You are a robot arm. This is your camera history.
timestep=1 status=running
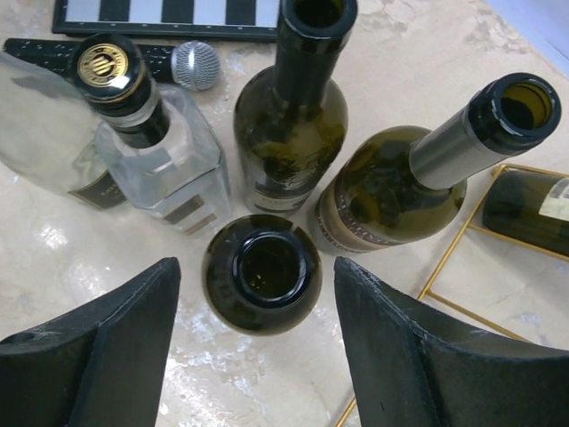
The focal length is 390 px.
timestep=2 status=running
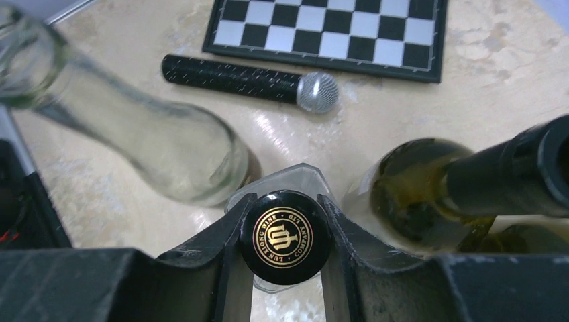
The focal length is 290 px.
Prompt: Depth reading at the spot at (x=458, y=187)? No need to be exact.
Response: 120 mm.

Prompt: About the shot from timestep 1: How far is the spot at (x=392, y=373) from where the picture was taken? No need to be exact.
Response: 89 mm.

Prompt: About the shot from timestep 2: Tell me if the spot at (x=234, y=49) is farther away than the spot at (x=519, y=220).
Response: Yes.

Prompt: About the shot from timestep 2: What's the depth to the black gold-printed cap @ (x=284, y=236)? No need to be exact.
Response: 101 mm.

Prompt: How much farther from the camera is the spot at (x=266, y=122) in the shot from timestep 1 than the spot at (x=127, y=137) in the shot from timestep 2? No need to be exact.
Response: 73 mm.

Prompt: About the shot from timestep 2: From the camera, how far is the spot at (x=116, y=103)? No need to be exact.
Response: 128 mm.

